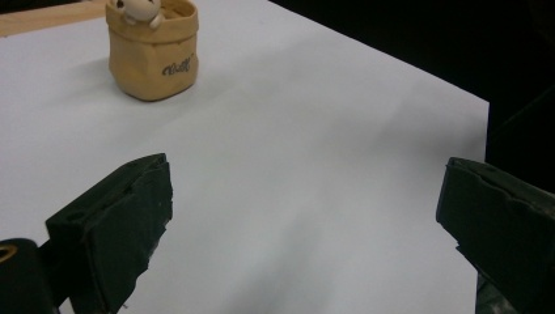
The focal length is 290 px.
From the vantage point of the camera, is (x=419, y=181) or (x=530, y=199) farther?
(x=419, y=181)

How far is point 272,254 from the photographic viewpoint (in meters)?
0.20

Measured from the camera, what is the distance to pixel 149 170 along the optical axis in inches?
3.07

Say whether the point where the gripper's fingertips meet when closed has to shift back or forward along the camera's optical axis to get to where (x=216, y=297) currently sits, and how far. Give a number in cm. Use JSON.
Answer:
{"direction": "forward", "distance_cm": 5.8}

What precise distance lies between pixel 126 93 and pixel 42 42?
12.8 centimetres

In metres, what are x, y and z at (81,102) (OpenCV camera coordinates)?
(-0.180, -0.050, 0.259)

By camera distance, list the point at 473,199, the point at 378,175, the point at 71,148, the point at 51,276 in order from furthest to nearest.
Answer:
the point at 378,175, the point at 71,148, the point at 473,199, the point at 51,276

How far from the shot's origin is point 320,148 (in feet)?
0.94

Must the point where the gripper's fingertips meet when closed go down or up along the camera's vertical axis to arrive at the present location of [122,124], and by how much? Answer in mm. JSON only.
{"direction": "up", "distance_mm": 36}

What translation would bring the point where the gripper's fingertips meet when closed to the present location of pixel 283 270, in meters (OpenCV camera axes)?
(-0.006, 0.069, 0.078)

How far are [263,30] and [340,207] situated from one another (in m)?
0.33

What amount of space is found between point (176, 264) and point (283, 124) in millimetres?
173

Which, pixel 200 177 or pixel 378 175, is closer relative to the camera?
pixel 200 177

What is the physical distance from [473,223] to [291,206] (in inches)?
6.30

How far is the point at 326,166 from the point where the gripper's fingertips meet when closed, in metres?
0.16

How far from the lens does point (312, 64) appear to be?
1.340 feet

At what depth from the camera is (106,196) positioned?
0.07 metres

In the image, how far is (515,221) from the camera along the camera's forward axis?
0.07 m

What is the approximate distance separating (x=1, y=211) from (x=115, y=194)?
0.18 meters

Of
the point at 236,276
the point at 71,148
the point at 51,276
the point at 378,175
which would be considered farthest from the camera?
the point at 378,175

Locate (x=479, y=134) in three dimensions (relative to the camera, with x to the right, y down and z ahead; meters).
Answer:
(0.270, -0.031, 0.377)

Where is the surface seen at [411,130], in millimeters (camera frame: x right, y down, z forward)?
(164, -33, 347)

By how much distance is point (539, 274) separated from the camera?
2.40 inches

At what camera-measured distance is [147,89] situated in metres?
0.27

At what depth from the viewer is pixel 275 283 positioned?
18.5cm

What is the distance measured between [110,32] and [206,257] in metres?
0.21

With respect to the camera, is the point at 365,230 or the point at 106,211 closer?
the point at 106,211
